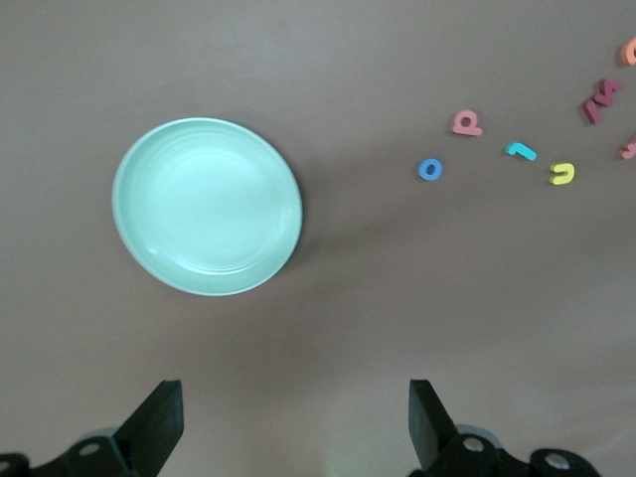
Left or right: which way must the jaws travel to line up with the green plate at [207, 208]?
Left
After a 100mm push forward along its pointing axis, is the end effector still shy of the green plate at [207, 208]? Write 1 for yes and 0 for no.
1
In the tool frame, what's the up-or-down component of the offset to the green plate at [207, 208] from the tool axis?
77mm up
